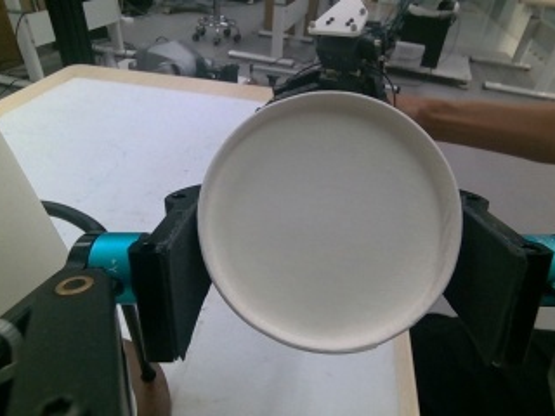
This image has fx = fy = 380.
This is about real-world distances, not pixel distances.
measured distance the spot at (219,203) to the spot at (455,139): 41.7 cm
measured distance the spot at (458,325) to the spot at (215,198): 44.5 cm
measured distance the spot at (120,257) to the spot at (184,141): 43.8 cm
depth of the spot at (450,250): 7.6 cm
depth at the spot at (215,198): 8.0 cm
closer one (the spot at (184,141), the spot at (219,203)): The spot at (219,203)
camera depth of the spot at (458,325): 43.6 cm
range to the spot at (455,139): 42.8 cm
